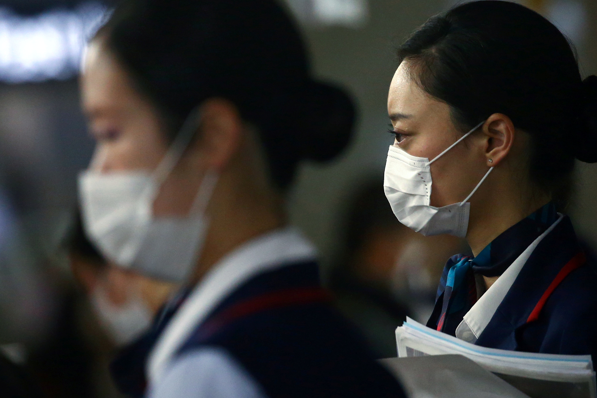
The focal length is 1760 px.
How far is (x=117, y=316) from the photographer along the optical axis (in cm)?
534

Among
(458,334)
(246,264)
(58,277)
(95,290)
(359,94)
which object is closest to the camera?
(246,264)

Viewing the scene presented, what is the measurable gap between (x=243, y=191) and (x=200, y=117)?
3.5 inches

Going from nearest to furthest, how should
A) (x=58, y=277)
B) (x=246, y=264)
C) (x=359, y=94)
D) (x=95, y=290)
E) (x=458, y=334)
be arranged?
1. (x=246, y=264)
2. (x=458, y=334)
3. (x=95, y=290)
4. (x=359, y=94)
5. (x=58, y=277)

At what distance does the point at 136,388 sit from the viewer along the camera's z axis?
6.27 feet

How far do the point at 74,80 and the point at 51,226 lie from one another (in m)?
1.16

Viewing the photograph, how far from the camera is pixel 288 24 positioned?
1.83 m

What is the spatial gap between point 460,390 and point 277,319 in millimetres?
359

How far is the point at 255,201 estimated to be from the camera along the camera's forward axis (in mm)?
1777

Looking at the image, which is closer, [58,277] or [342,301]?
[342,301]

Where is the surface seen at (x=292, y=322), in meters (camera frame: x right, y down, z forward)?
(-0.01, 0.11, 1.57)

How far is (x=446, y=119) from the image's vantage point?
1897mm

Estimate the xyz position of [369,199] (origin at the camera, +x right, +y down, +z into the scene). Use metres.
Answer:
(0.29, 0.00, 7.13)

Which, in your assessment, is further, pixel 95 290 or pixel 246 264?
pixel 95 290

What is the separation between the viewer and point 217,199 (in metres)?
1.77

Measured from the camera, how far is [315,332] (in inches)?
62.0

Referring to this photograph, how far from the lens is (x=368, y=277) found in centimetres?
656

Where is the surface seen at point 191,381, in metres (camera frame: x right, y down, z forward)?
(-0.09, 0.15, 1.41)

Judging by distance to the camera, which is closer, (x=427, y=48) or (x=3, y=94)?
(x=427, y=48)

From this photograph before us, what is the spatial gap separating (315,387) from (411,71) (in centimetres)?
54

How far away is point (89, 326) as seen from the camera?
10.5m

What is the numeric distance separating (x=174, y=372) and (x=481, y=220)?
2.00ft

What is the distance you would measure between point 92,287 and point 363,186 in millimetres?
3398
